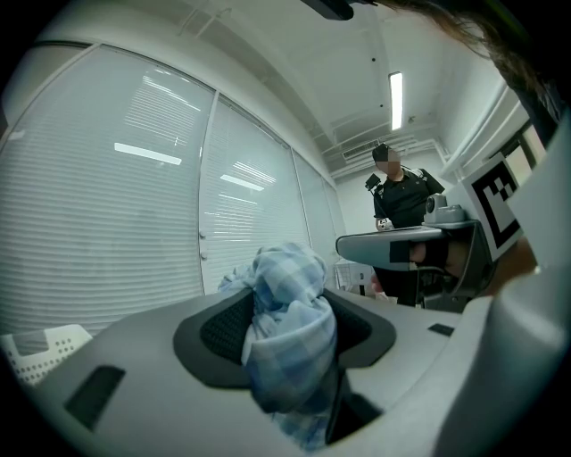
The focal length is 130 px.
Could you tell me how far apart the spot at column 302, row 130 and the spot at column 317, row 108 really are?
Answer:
About 46.4 centimetres
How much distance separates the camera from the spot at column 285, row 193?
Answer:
About 114.6 centimetres
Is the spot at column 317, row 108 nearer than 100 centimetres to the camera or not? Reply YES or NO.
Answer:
NO
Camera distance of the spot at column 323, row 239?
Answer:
About 160.2 centimetres
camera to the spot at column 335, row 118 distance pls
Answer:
About 201.2 centimetres
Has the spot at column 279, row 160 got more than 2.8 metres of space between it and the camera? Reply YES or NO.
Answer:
NO
